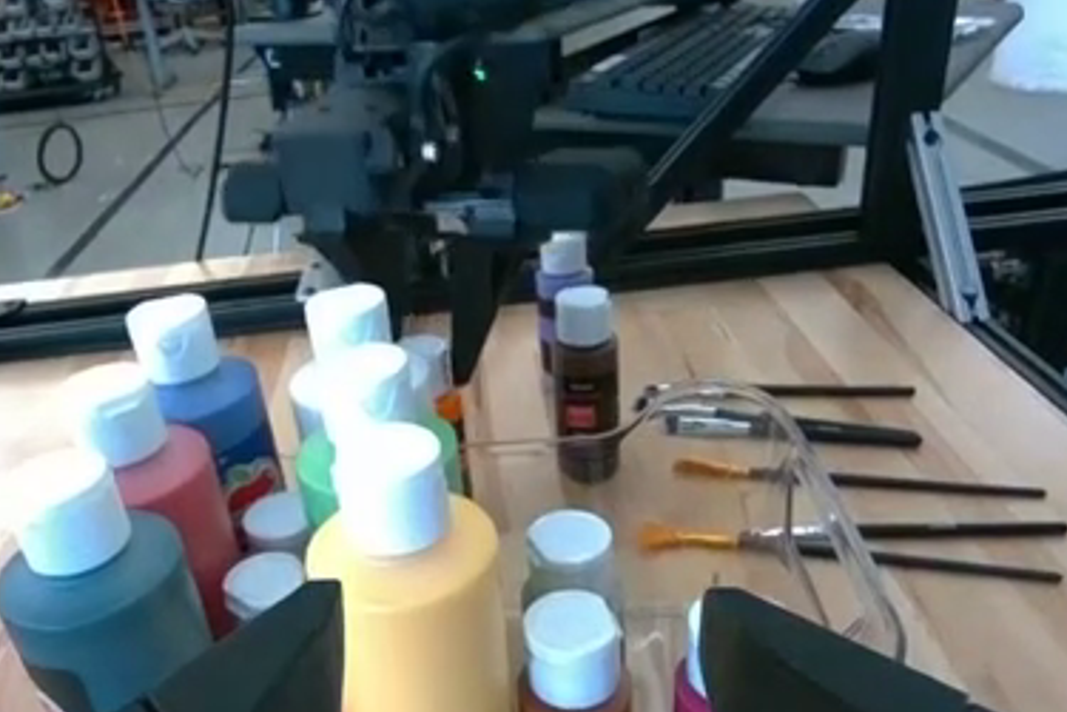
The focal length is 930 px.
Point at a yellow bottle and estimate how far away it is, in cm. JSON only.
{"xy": [405, 542], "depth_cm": 22.1}
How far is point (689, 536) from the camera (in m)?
0.441
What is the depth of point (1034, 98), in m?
3.629
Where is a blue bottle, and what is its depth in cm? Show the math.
Position in the image: (209, 383)
Edge pixels: (149, 301), (275, 491)
Size in pixels = sqrt((275 - 149)^2 + (491 - 301)^2) = 228 px
Actual size: about 7.9 cm
Depth = focal length * actual size / size in pixels = 930 * 7.9 / 228 = 32.2 cm
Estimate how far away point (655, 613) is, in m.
0.404
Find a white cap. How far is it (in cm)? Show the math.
Position in the image: (567, 625)
Edge pixels: (568, 590), (577, 706)
Size in pixels = sqrt((577 - 568)^2 + (706 - 590)^2) = 116 px
Actual size: about 3.2 cm
Depth = focal length * actual size / size in pixels = 930 * 3.2 / 116 = 25.7 cm
